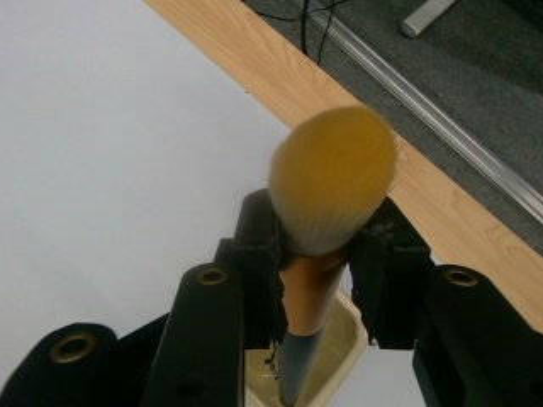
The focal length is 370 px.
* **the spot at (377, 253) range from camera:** 3.1 inches.
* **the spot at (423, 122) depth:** 47.6 inches.
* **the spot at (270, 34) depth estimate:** 16.8 inches.
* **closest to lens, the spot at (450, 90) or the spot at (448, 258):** The spot at (448, 258).
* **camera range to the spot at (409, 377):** 12.5 inches.
